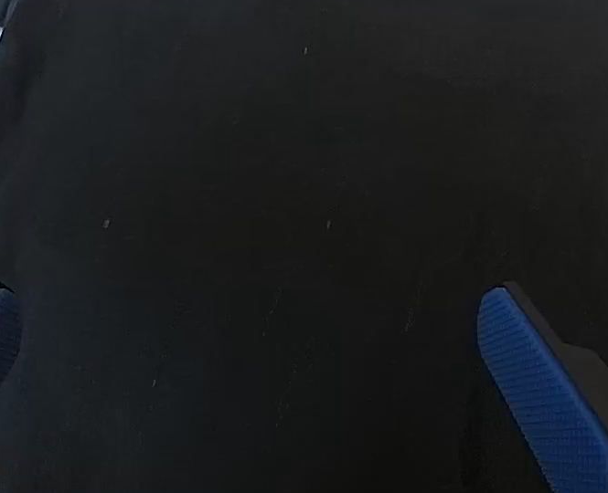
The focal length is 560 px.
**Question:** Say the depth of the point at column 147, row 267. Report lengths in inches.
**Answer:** 6.7 inches

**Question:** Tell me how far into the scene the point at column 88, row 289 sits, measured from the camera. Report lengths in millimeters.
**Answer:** 164 millimeters

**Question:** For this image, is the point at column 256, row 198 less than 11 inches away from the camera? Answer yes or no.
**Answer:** Yes

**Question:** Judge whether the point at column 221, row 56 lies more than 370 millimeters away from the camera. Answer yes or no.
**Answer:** No

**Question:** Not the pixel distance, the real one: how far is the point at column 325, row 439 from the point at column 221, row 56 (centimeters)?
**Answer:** 14.7 centimeters

